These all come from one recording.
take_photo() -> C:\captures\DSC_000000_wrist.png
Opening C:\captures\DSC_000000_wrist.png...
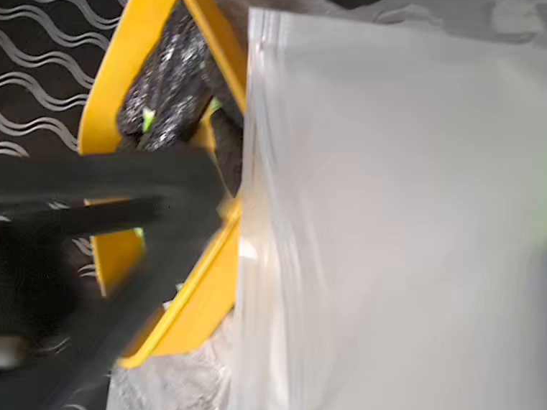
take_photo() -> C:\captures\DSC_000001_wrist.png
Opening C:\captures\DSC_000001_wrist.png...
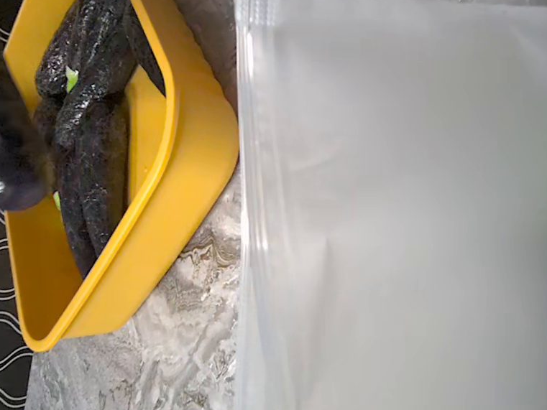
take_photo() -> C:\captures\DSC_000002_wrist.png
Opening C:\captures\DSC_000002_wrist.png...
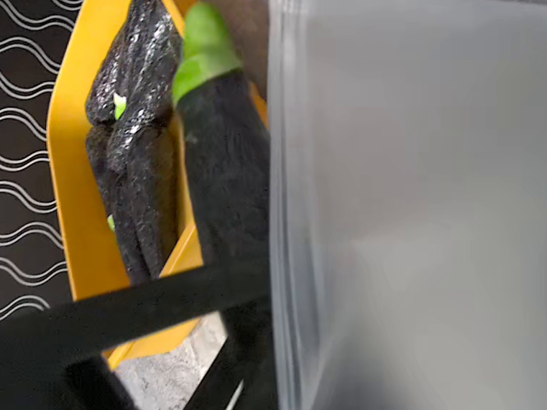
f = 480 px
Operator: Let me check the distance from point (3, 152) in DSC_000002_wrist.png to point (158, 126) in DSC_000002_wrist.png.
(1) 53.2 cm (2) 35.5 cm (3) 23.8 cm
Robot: 3
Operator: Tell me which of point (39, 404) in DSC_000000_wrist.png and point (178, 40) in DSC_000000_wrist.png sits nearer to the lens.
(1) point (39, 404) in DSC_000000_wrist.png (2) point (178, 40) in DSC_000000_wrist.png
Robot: 1
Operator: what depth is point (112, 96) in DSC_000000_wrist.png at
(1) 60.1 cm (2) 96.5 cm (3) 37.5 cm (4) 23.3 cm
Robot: 1
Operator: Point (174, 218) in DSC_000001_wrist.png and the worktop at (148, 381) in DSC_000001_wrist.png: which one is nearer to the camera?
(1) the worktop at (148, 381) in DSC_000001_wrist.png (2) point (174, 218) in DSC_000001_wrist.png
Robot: 2
